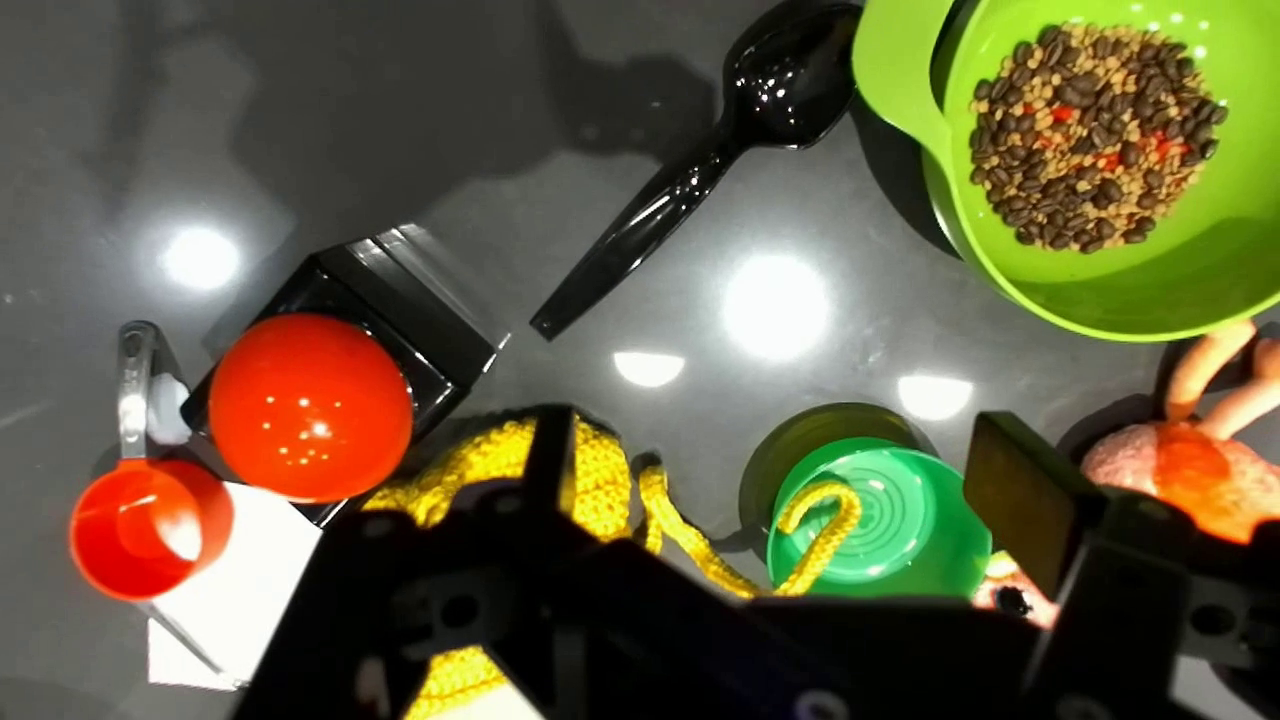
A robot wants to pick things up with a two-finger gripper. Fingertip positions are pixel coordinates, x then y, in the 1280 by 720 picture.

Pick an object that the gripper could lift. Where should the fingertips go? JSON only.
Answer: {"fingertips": [[666, 552], [710, 510]]}

